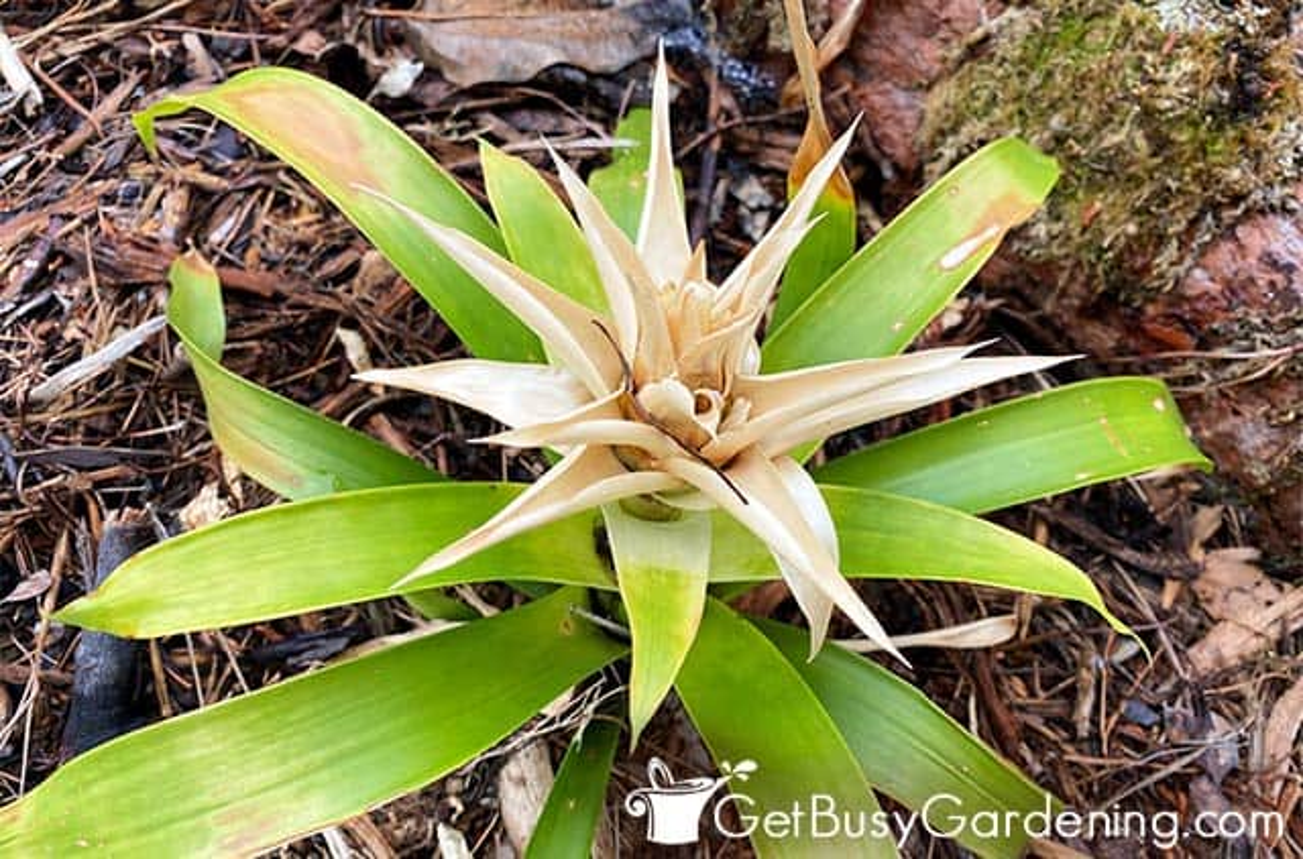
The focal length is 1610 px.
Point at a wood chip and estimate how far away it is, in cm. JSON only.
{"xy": [96, 361], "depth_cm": 62.7}
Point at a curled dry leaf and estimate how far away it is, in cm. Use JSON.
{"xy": [949, 636], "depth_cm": 58.5}
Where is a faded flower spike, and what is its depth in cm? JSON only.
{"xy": [678, 381], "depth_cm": 44.8}
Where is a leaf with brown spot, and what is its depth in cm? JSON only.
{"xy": [371, 163], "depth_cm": 54.6}
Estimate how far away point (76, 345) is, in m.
0.65
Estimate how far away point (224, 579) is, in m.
0.47
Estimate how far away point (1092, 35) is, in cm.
63.6
